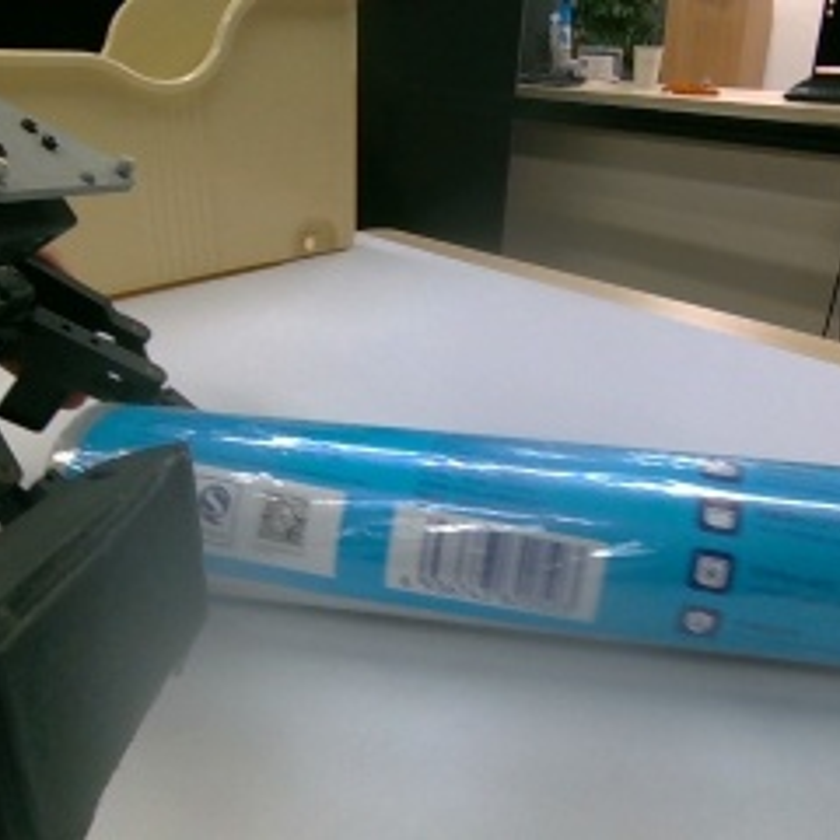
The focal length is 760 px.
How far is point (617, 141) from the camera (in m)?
1.642
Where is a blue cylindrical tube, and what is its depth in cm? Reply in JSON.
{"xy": [701, 551], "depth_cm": 20.3}
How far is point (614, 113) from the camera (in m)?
1.626
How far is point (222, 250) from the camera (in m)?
0.565
